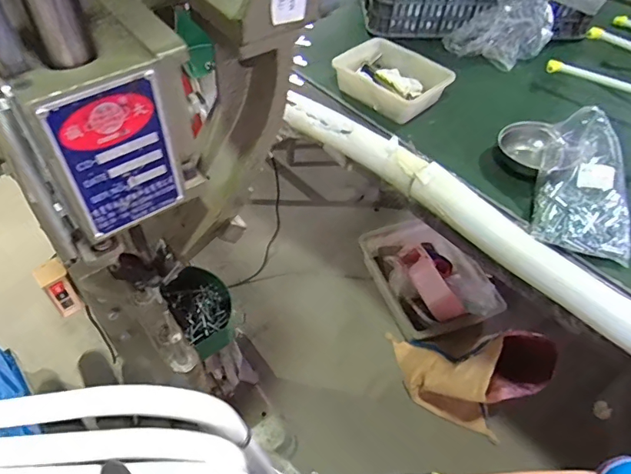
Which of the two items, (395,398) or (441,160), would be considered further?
(395,398)

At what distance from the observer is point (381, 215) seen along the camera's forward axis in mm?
2202

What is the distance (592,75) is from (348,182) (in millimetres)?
1110

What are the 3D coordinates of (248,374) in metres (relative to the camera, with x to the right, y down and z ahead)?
(-0.210, 0.428, 1.450)

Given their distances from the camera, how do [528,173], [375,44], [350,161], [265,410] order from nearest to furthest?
[528,173] → [350,161] → [375,44] → [265,410]

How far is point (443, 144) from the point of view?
110.2cm

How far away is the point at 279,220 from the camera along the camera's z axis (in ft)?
6.467

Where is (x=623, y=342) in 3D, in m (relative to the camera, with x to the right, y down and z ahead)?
(0.482, 0.165, 0.785)

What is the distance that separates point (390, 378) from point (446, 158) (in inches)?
37.93

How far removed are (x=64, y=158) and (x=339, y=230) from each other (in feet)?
6.208

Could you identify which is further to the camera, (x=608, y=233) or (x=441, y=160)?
(x=441, y=160)

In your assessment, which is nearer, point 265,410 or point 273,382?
point 265,410

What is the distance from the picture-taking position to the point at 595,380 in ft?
5.353

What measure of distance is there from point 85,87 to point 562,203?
2.868 feet

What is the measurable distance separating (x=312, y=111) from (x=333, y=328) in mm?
961

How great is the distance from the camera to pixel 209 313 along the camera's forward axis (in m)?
0.789

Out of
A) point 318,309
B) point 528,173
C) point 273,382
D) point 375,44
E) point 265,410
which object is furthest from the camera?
point 318,309

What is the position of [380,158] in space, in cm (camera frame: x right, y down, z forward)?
(13.7, -17.0, 103.0)

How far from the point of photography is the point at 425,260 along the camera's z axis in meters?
1.762

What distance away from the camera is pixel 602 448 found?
5.427 ft

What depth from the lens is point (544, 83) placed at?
132.0 cm

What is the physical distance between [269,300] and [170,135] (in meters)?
1.538

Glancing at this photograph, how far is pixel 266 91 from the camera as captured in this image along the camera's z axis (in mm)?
356
